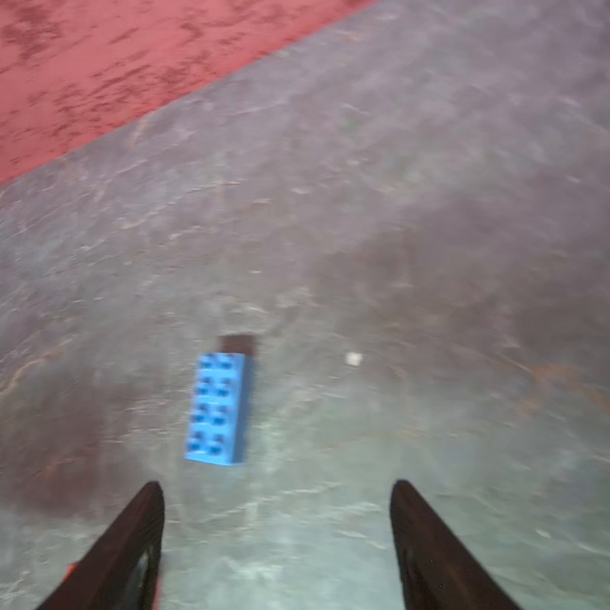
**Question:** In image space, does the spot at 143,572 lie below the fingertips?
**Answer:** yes

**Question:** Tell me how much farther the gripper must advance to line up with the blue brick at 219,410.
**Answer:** about 10.7 centimetres

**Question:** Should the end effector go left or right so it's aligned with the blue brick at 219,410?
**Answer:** left

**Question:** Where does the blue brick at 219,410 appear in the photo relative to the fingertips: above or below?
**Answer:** above

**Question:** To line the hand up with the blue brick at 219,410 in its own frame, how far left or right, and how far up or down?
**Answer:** 3.8 centimetres left, then 6.6 centimetres down

